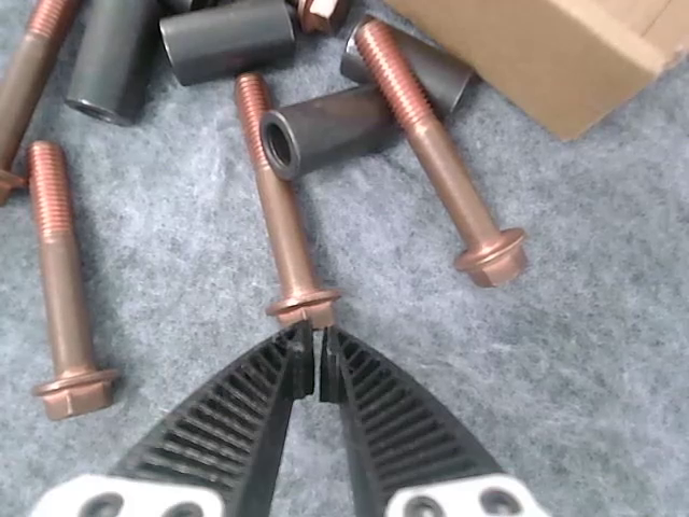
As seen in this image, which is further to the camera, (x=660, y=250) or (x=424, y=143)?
(x=660, y=250)

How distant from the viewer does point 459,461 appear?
8.2 centimetres

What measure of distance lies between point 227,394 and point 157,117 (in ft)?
0.29

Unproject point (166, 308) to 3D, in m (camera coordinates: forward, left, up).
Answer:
(0.136, 0.053, -0.014)

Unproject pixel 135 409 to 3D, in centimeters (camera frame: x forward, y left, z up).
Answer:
(13.3, 6.0, -4.1)

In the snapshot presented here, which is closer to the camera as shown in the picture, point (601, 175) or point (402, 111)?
point (402, 111)

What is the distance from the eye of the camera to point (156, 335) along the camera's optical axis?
135 mm

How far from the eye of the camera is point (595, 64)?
11.5cm

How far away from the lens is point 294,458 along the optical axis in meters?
0.13

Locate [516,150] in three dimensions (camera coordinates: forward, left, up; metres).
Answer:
(0.146, -0.048, 0.033)

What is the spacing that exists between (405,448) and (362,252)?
0.07 metres

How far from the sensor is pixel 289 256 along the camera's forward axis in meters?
0.13

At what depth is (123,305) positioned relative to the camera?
13.5 cm

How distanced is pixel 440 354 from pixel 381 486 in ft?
0.21

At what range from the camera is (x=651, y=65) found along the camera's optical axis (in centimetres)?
10.7

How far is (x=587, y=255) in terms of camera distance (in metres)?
0.14

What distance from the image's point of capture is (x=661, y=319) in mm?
142

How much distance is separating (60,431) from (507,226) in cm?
13.7

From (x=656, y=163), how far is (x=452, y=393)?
0.306 feet

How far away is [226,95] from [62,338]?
8.0cm
